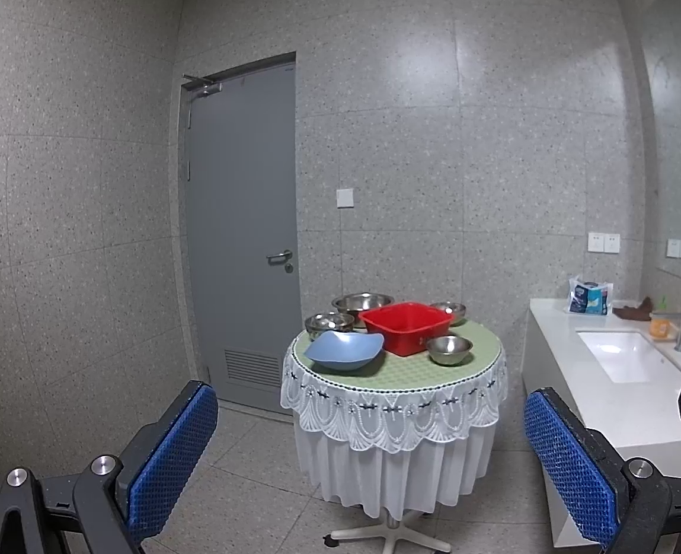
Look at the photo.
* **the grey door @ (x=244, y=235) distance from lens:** 2.030 metres.
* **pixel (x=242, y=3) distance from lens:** 1.808 metres.
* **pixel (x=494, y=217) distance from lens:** 1.619 metres.
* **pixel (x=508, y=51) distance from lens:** 1.457 metres.
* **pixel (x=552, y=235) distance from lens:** 1.546 metres.
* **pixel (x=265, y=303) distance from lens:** 2.061 metres.
